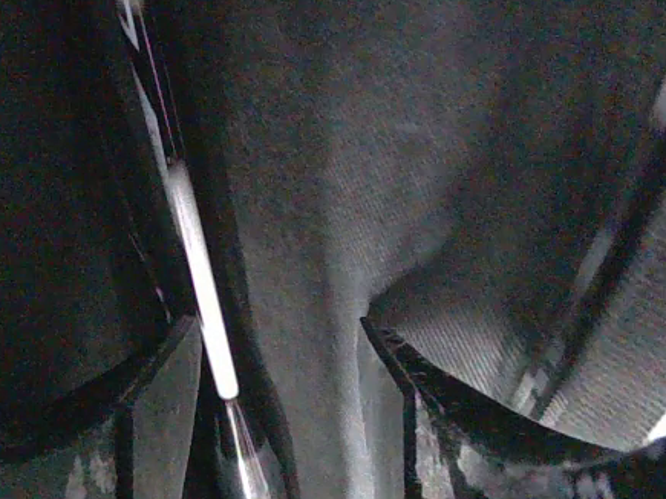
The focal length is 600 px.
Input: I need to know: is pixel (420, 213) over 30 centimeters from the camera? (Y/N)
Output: N.
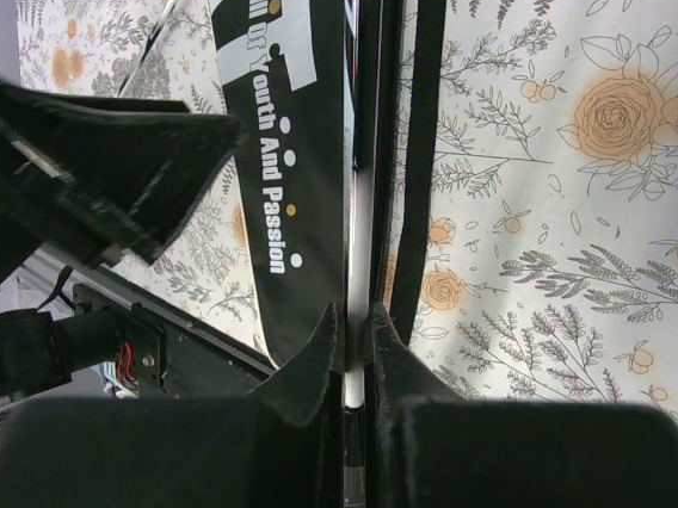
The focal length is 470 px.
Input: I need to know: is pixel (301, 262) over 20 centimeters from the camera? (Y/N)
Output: Y.
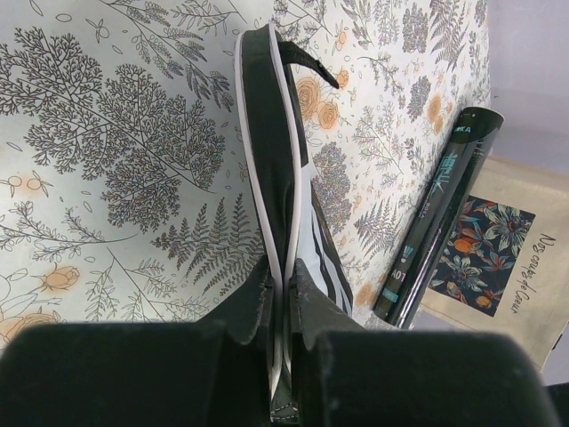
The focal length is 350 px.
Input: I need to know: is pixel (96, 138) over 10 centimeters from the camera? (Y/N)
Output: Y.
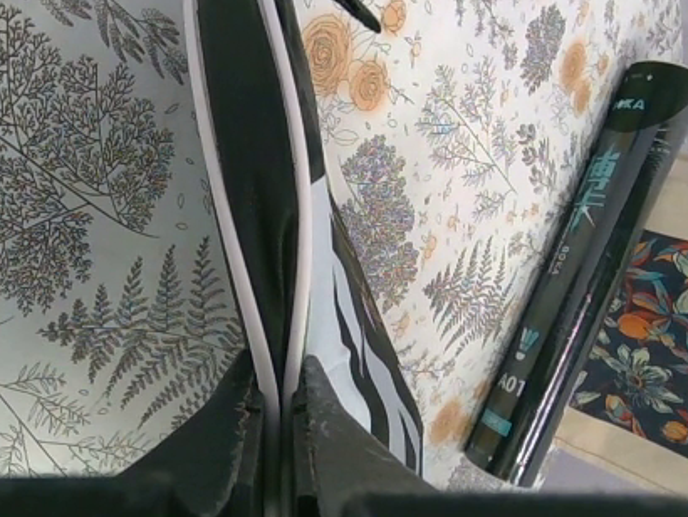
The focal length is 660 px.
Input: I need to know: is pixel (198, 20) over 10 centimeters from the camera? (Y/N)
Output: Y.
